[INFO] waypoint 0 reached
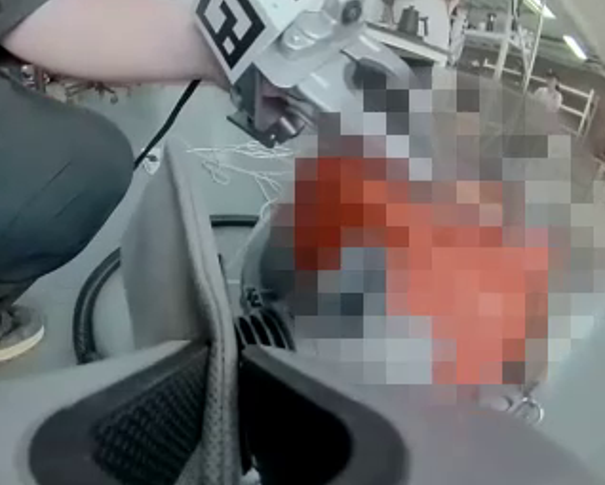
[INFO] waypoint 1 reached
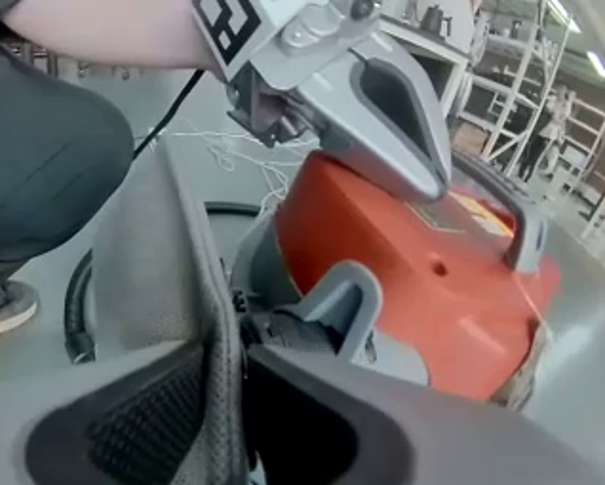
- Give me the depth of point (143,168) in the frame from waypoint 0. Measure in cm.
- about 92.8 cm
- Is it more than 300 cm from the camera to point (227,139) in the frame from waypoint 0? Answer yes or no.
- no
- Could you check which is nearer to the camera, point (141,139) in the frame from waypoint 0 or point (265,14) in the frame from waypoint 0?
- point (265,14) in the frame from waypoint 0
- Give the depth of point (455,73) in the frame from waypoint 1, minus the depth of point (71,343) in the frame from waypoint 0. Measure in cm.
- 102.3 cm
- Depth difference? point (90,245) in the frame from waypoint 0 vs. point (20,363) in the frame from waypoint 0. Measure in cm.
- about 25.5 cm
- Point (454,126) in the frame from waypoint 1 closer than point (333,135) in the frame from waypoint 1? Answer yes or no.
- no
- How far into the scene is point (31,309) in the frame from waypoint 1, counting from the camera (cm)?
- about 35.6 cm
